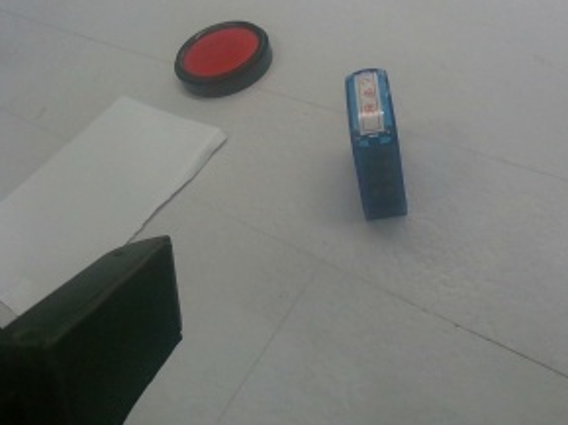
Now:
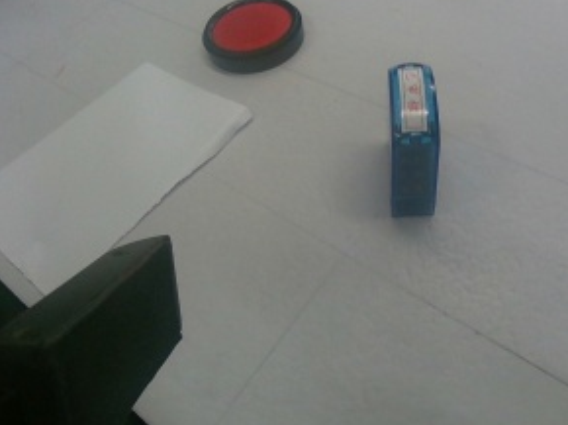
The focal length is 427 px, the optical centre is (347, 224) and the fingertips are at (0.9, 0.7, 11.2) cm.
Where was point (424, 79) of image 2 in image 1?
[378, 82]
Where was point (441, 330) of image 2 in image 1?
[421, 325]
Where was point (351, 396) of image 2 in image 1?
[337, 400]
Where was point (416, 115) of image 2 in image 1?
[372, 117]
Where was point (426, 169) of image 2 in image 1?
[392, 169]
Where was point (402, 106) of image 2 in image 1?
[359, 110]
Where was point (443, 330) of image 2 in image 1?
[423, 325]
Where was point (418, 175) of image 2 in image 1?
[387, 177]
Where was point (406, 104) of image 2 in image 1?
[362, 108]
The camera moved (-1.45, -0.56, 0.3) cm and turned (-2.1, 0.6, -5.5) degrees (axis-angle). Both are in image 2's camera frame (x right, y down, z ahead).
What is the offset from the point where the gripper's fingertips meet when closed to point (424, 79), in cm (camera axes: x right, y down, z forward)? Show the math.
In image 1: (378, 82)
Lens distortion: small
Corrected for the turn = (378, 82) rotated by (2.1, -0.6, 5.5) degrees = (388, 68)
Parallax in x = 388 - 424 = -36 px
Pixels from centre = 388 - 347 = 41 px
Depth = (focal length · move right - pixels from centre · move ahead) / parallax = (427 · (-1.45) - 41 · 0.3) / (-36) = (-619.15 - 12.3) / (-36) = -631.45 / (-36) = 17.5 cm
Right of the camera = (x - centre x) · depth / focal length = (424 - 347) · 17.5 / 427 = 3.2 cm
Down from the camera = (y - centre y) · depth / focal length = (79 - 224) · 17.5 / 427 = -5.9 cm
Offset = (right, down, depth) - fingertips = (3.2, -5.9, 17.5) - (0.9, 0.7, 11.2) = (2.3, -6.6, 6.3) cm
Between the fingers? no
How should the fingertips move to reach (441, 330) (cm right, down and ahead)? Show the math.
In image 1: (421, 325)
Lens distortion: small
Corrected for the turn = (421, 325) rotated by (2.1, -0.6, 5.5) degrees = (407, 315)
Parallax in x = 407 - 441 = -34 px
Pixels from centre = 407 - 347 = 60 px
Depth = (focal length · move right - pixels from centre · move ahead) / parallax = (427 · (-1.45) - 60 · 0.3) / (-34) = (-619.15 - 18) / (-34) = -637.15 / (-34) = 18.7 cm
Right of the camera = (x - centre x) · depth / focal length = (441 - 347) · 18.7 / 427 = 4.1 cm
Down from the camera = (y - centre y) · depth / focal length = (330 - 224) · 18.7 / 427 = 4.6 cm
Offset = (right, down, depth) - fingertips = (4.1, 4.6, 18.7) - (0.9, 0.7, 11.2) = (3.2, 3.9, 7.5) cm
Between the fingers? no
